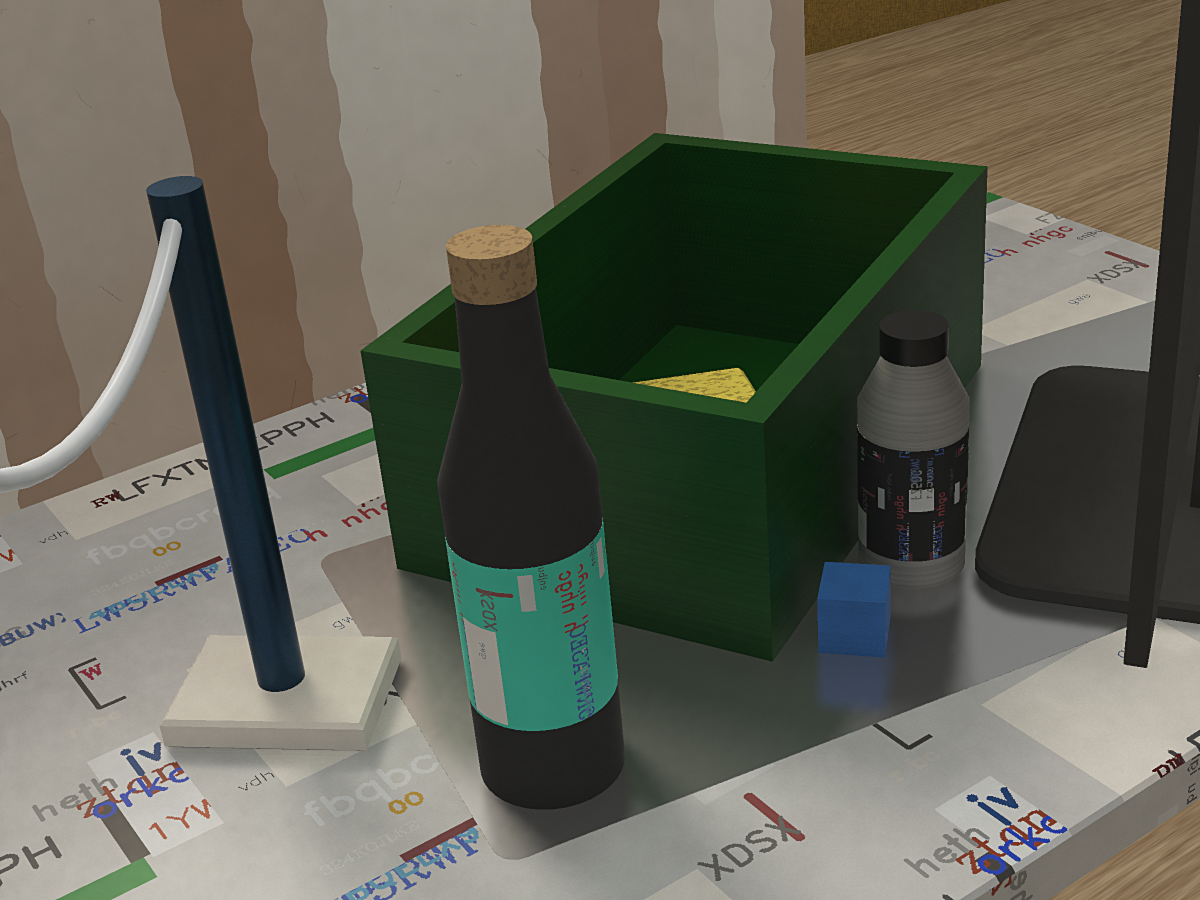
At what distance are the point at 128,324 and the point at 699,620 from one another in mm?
499

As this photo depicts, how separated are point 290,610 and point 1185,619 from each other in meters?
0.39

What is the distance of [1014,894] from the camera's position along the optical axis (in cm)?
63.5

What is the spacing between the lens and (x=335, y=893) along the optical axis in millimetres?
646

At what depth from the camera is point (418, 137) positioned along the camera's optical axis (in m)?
1.16

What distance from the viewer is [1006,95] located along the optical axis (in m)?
3.89

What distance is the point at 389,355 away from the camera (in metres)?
0.77

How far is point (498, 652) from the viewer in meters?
0.64

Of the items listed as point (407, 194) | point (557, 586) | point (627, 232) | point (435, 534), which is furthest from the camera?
point (407, 194)

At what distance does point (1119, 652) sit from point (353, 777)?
0.33m

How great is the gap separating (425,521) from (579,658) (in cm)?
18.7

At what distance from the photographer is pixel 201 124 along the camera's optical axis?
1.06 metres

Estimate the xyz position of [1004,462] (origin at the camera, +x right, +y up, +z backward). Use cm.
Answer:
(20.8, -0.6, -87.8)

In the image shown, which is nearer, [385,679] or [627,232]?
[385,679]

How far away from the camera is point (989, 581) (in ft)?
2.56

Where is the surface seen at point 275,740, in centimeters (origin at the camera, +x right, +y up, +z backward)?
(-13.7, -12.3, -71.9)

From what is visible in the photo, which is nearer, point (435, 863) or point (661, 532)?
point (435, 863)
